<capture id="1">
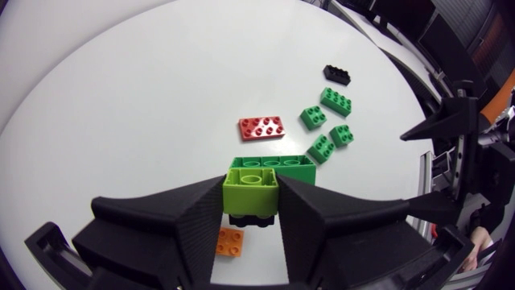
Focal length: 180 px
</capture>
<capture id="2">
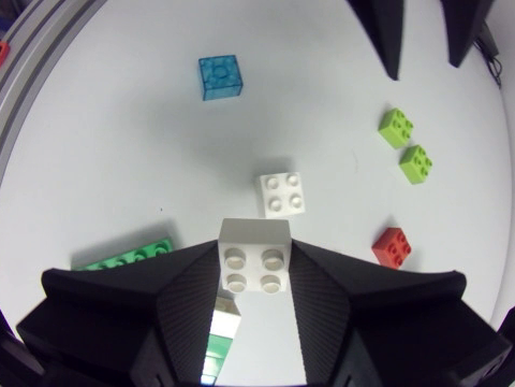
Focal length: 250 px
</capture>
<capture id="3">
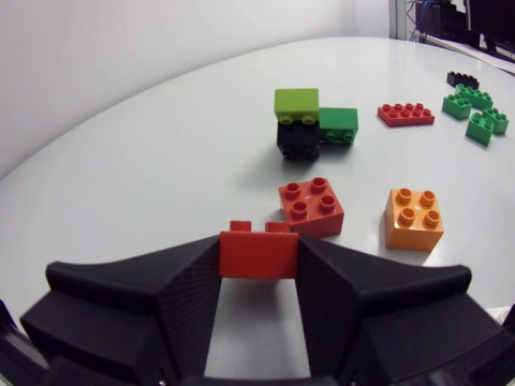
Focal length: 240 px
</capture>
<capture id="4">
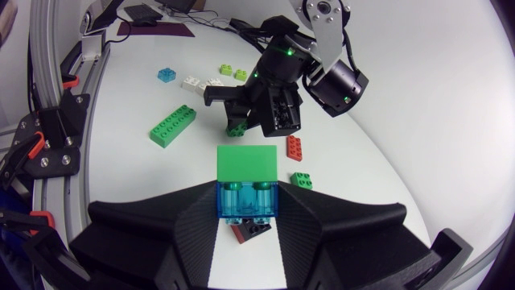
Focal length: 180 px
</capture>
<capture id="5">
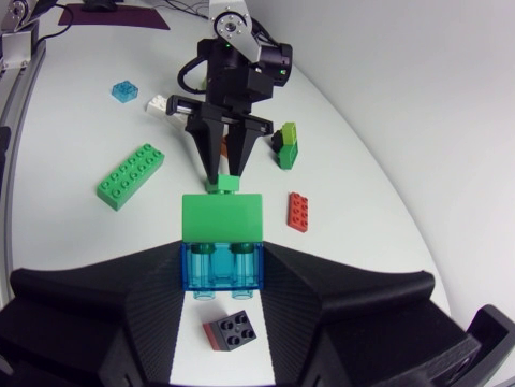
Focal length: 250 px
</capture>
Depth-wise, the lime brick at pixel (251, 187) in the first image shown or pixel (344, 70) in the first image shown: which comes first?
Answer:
the lime brick at pixel (251, 187) in the first image shown
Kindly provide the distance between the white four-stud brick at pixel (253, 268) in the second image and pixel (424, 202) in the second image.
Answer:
248 millimeters
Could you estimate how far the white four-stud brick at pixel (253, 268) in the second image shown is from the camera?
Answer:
104 millimeters
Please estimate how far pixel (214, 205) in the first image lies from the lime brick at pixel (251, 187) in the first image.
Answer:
25 millimeters
